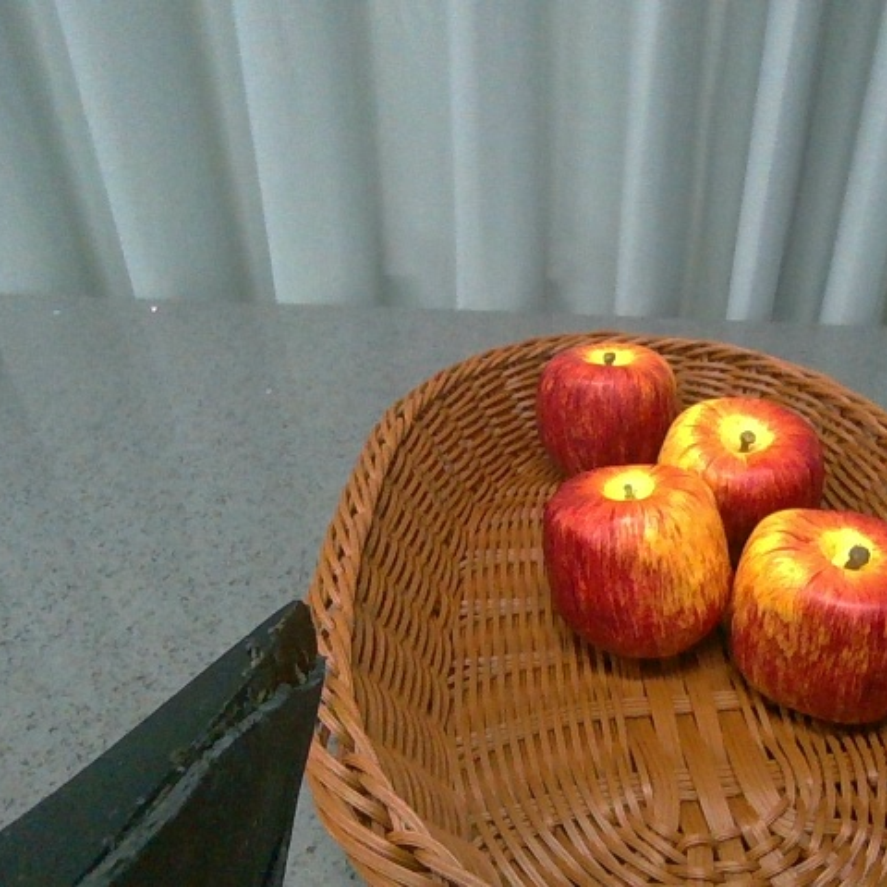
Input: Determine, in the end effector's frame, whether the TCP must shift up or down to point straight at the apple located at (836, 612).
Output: down
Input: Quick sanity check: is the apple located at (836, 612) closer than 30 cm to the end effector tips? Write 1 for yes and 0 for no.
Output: 1
